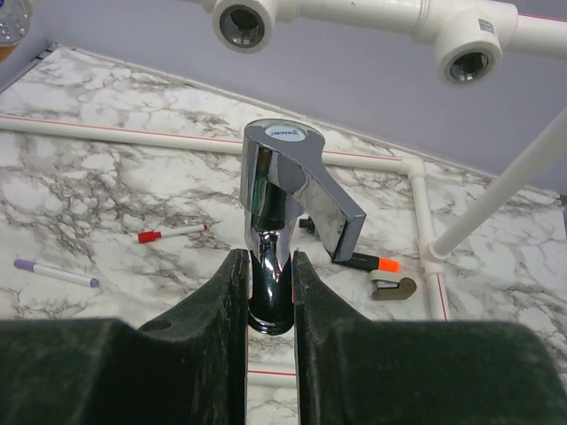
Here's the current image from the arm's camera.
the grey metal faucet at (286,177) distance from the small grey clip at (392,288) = 45.5 centimetres
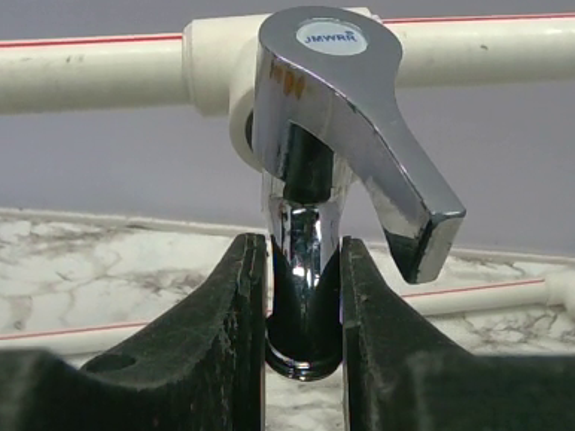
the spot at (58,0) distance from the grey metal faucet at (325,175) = 53.4 centimetres
